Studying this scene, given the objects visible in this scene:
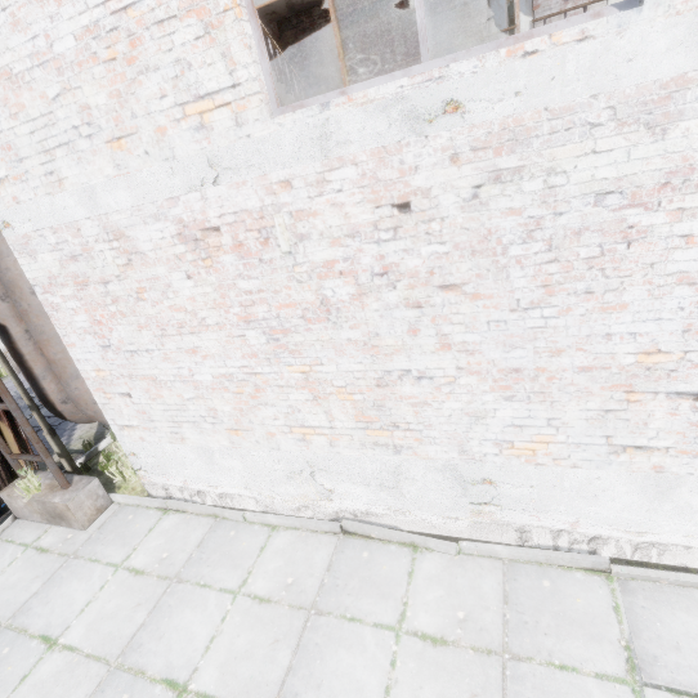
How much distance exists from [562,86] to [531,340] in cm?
188

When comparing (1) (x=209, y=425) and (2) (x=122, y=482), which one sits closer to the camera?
(1) (x=209, y=425)

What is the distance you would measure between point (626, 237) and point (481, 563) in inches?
144

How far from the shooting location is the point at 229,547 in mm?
5610

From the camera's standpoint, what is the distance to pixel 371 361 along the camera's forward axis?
13.9 ft

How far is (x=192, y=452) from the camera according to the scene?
5.95m

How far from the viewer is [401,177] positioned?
10.8 feet

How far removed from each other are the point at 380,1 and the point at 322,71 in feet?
6.83

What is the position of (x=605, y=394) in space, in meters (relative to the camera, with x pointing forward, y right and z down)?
(3.62, 2.23, 0.40)

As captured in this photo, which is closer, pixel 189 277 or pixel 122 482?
pixel 189 277

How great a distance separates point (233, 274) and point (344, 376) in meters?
1.58

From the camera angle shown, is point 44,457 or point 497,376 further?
point 44,457

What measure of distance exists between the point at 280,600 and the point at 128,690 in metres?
1.69

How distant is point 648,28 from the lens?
8.12 feet

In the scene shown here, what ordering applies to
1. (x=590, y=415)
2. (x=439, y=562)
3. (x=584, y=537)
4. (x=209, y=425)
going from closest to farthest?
(x=590, y=415), (x=584, y=537), (x=439, y=562), (x=209, y=425)

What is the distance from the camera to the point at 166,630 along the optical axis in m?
4.74

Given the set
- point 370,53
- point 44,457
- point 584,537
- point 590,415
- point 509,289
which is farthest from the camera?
point 370,53

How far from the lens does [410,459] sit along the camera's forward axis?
15.4 feet

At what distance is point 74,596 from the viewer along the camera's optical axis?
5.43 metres

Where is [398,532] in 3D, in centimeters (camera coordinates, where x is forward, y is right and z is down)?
(510, 61, 226)

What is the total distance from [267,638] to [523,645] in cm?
257

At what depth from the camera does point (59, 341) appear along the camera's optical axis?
21.1 feet

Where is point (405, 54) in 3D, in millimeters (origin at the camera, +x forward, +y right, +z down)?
(10387, 1412, -7437)
